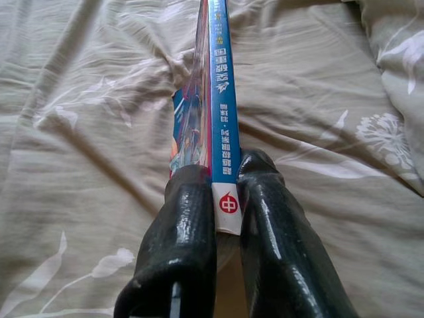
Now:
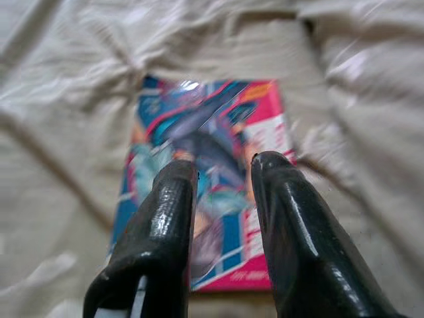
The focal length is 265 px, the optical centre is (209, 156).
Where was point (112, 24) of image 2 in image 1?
[148, 24]
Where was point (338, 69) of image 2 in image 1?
[394, 52]
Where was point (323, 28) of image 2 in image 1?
[372, 7]
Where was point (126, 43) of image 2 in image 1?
[163, 41]
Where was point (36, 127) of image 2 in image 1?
[87, 129]
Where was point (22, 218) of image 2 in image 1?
[81, 215]
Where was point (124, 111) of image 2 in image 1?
[168, 109]
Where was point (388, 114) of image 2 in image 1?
out of view
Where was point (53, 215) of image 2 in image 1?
[109, 212]
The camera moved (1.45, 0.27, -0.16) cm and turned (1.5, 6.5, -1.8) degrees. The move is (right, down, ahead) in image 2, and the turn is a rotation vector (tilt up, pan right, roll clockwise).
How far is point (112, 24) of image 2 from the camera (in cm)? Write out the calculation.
Same point in image 1: (148, 24)
Lens distortion: small
With the camera's turn undone = (148, 24) rotated by (-1.5, -6.5, 1.8) degrees = (121, 26)
Disparity in x = 121 - 112 = 9 px, too small to triangulate
Estimated depth ~ 39.5 cm
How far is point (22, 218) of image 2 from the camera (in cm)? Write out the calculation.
Same point in image 1: (81, 215)
Lens distortion: small
With the camera's turn undone = (81, 215) rotated by (-1.5, -6.5, 1.8) degrees = (39, 222)
Disparity in x = 39 - 22 = 17 px
Pixels from centre = 39 - 209 = -170 px
Depth = (focal length * move right - pixels from centre * move ahead) / disparity = (265 * 1.45 - (-170) * (-0.16)) / 17 = (384.25 - 27.2) / 17 = 357.05 / 17 = 21.0 cm
